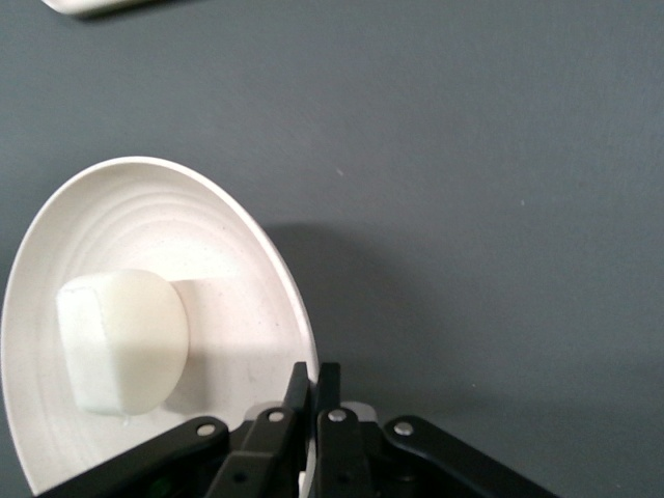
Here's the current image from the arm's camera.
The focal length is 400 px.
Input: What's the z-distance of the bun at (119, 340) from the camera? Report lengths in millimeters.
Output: 154
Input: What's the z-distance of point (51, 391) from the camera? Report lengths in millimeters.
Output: 214
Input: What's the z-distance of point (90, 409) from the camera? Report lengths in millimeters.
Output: 157
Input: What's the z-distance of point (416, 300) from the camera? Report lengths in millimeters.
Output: 239
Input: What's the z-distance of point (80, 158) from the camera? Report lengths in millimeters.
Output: 300
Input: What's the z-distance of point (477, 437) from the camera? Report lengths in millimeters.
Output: 232
